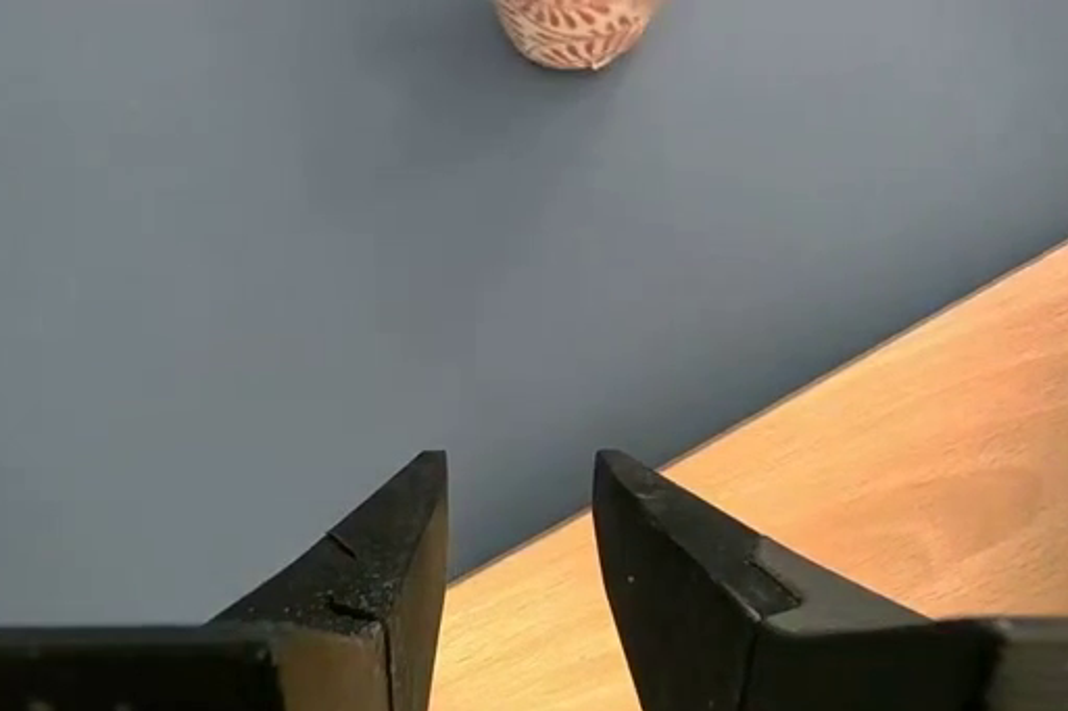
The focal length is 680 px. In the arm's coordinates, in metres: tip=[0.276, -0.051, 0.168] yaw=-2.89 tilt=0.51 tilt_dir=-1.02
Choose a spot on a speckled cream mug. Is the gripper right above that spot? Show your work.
Speckled cream mug: pixel (570, 34)
Going straight down, the gripper lands at: (571, 476)
Offset right in the picture ≈ 0.004 m
Offset up in the picture ≈ 0.170 m
Picture right, in the arm's axes = (cos(yaw), sin(yaw)) = (cos(-2.89), sin(-2.89)) = (-0.969, -0.249)
Picture up, in the arm's axes = (-sin(yaw), cos(yaw)) = (0.249, -0.969)
Move = offset right · picture right + offset up · picture up = 0.004 · (-0.969, -0.249) + 0.170 · (0.249, -0.969) = (0.038, -0.166) m
Target = tip + move = (0.276, -0.051) + (0.038, -0.166) = (0.314, -0.217) m
Length of the move = √(0.038² + (-0.166)²) = 0.170 m
Lined up (within 0.02 m)? 0.170 ≥ 0.02, so no
